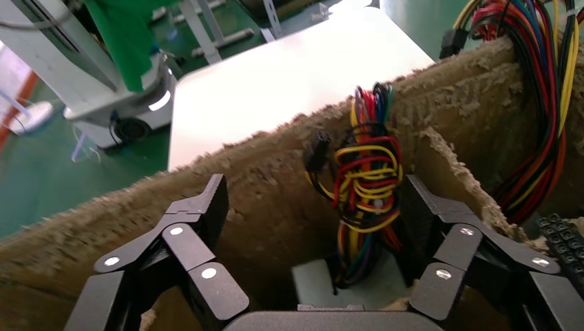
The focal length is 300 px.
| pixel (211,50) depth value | 1311 millimetres |
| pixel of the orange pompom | orange pompom not visible |
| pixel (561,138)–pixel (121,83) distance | 1978 millimetres |
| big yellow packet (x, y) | not in this picture |
